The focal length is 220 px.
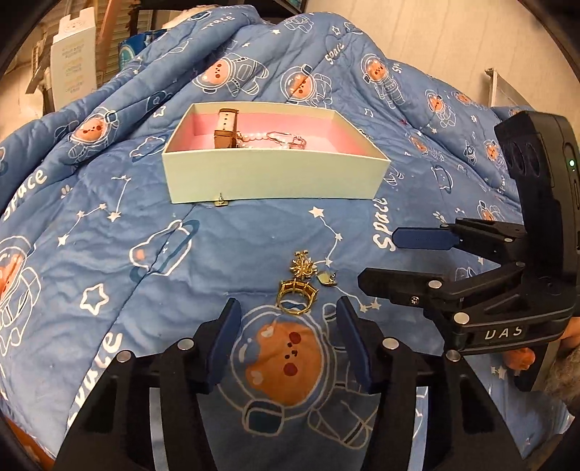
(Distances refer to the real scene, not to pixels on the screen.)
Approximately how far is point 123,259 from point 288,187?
5.67 inches

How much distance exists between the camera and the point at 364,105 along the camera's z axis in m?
0.38

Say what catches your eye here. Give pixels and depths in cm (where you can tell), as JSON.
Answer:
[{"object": "quilt", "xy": [181, 253], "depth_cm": 13.8}, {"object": "tiny gold stud", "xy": [220, 201], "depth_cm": 18.0}, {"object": "pale green box", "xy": [272, 178], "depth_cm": 17.7}, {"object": "small gold earring", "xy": [326, 278], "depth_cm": 14.8}, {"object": "gold ring", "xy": [295, 295]}, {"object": "gold flower brooch", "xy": [302, 268], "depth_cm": 14.8}]

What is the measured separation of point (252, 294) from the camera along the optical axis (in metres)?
0.13

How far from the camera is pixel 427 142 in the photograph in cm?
42.9

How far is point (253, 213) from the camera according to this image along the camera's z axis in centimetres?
17.7

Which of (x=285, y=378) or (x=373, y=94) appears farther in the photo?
(x=373, y=94)

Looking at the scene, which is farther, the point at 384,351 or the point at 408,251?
the point at 408,251

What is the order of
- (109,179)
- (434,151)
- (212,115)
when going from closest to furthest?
(109,179)
(212,115)
(434,151)

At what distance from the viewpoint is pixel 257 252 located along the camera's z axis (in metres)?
0.15

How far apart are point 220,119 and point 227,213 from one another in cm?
9.4

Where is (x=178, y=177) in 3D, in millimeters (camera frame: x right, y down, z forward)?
(-88, -52, 154)

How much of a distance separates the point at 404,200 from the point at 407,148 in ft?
0.75

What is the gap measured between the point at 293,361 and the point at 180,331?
0.06 metres

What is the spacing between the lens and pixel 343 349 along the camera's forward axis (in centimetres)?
11.4

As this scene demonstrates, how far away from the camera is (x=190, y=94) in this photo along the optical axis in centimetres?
24.5

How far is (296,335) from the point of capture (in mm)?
116

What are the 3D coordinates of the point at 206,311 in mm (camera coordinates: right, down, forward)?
(-47, 38, 115)
